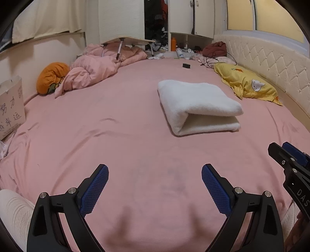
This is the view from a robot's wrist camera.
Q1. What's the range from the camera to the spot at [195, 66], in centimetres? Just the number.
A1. 98.4

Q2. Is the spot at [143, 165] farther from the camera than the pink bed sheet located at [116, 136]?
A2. No.

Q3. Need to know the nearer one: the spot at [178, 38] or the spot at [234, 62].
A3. spot at [234, 62]

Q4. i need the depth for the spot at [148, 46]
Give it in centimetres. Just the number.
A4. 133.9

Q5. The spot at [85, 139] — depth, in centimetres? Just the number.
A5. 28.5

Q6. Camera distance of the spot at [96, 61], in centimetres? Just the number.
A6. 65.5

